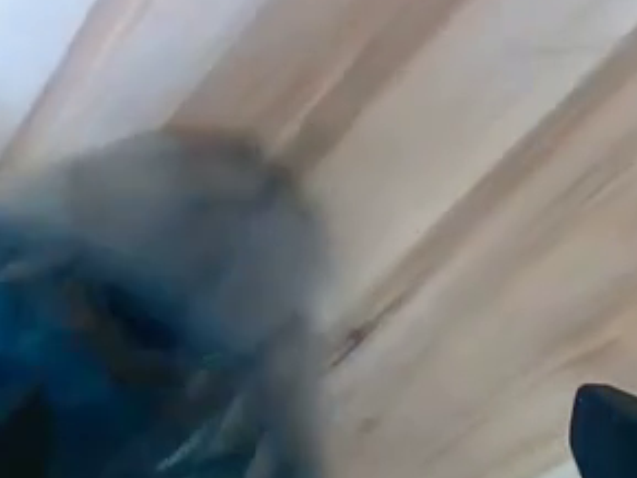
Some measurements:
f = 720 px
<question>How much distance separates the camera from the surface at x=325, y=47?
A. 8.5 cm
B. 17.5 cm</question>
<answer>B</answer>
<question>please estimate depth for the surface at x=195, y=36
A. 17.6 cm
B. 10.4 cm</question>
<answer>A</answer>
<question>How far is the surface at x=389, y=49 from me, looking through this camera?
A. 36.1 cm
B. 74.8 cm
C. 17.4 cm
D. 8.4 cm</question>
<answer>C</answer>
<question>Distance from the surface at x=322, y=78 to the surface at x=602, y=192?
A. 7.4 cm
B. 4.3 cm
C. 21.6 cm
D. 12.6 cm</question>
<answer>A</answer>
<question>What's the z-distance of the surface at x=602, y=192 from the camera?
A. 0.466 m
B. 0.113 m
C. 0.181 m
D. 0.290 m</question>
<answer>C</answer>
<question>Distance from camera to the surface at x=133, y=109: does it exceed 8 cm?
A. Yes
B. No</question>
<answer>A</answer>
